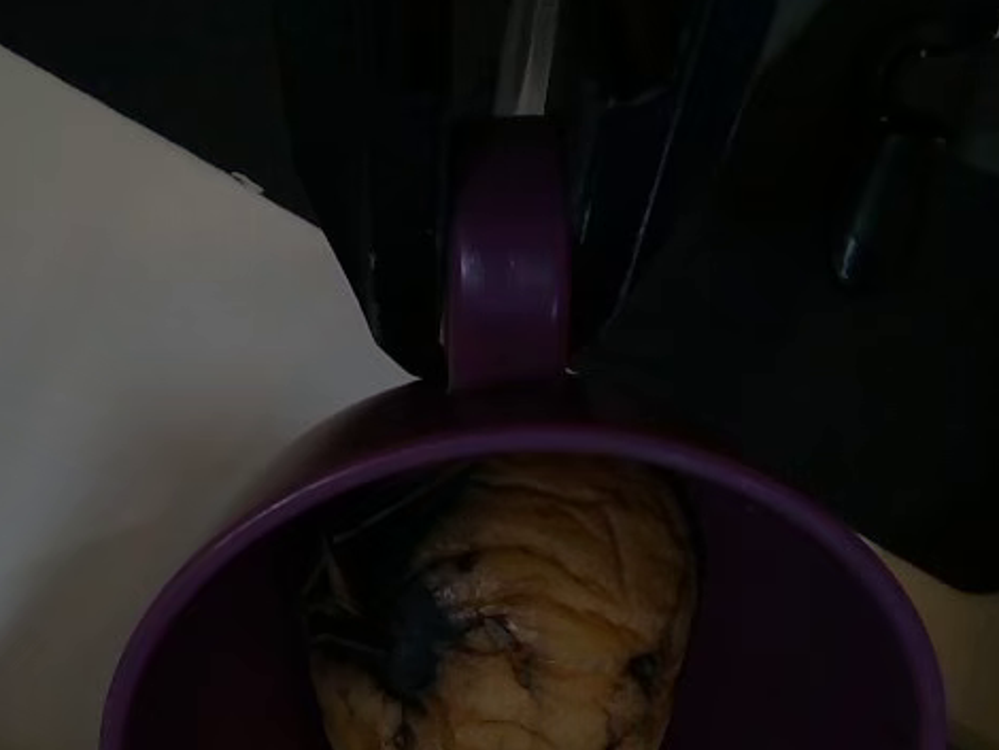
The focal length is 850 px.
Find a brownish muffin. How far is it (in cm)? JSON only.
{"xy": [502, 661], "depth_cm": 11.2}
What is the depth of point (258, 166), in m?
0.63
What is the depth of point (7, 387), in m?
0.64
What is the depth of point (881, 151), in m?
0.61
